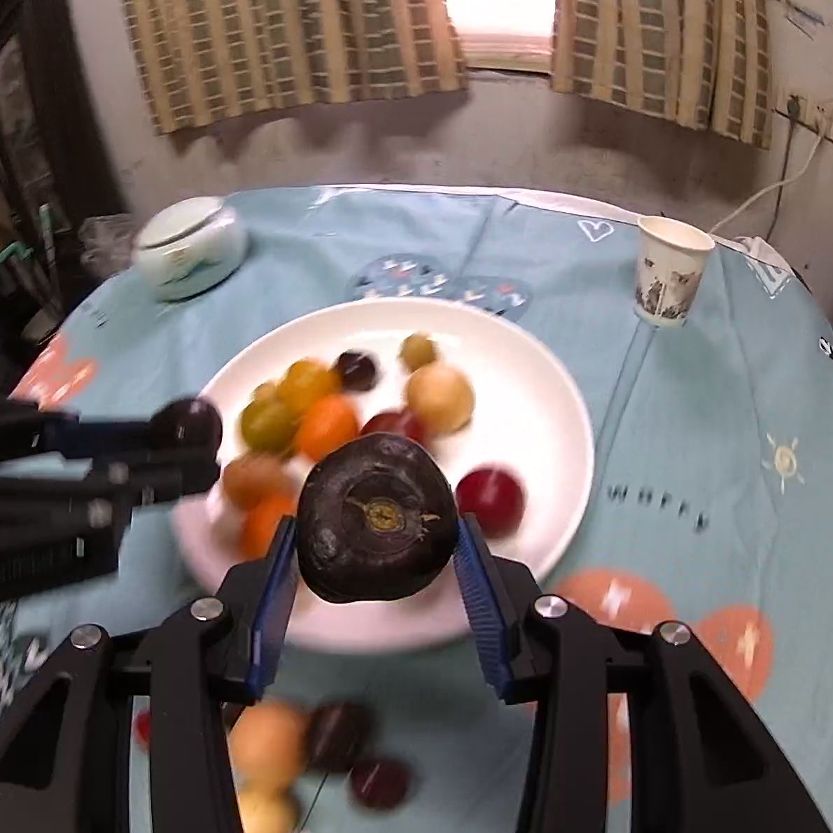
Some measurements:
Prompt: Need to know the nearer one: the paper cup or the dark wrinkled fruit at column 376, row 511. Answer in JSON.
Response: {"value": "dark wrinkled fruit"}

Prompt: how far the dark wrinkled fruit at column 376, row 511 from the paper cup at column 675, row 249
I need it in cm. Answer in JSON.
Response: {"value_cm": 31.1}

Prompt: The dark wrinkled fruit at column 376, row 511 width? I need it in cm. Answer in JSON.
Response: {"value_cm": 4.2}

